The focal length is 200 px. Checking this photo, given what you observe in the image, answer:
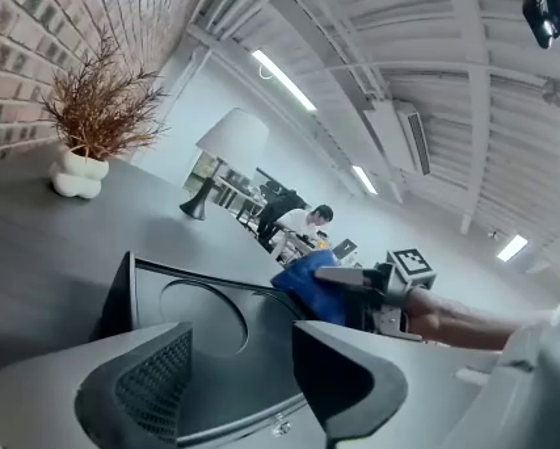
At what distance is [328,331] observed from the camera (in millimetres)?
98

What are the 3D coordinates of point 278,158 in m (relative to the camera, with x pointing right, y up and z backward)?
(-0.001, 1.430, -4.186)

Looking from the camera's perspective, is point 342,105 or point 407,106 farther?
point 342,105

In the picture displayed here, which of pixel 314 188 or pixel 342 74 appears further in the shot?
pixel 314 188

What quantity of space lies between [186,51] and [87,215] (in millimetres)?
3692

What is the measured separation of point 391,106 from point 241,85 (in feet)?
8.363

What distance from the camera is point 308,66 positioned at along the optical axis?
243.3cm

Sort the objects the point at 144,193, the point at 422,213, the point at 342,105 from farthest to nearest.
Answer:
the point at 422,213 > the point at 342,105 > the point at 144,193

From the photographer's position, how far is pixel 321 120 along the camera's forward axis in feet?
11.883

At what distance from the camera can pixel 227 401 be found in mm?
99

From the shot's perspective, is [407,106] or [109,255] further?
[407,106]

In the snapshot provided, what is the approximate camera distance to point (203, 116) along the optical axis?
304.6 centimetres

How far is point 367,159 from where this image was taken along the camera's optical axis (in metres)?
3.977

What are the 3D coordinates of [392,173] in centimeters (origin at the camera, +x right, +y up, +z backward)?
(235.9, 101.7, -391.2)

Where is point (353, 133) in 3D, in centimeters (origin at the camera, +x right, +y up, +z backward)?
(137.9, 163.4, -342.3)

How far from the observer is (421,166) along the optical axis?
293.3 cm

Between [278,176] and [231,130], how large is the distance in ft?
12.792

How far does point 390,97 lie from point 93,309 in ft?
10.359

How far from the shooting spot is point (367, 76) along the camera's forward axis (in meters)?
1.951

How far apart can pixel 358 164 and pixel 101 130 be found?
4883 mm

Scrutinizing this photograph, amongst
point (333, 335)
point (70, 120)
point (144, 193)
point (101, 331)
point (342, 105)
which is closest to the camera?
point (333, 335)

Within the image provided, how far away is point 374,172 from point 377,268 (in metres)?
4.644

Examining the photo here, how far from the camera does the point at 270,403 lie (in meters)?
0.117
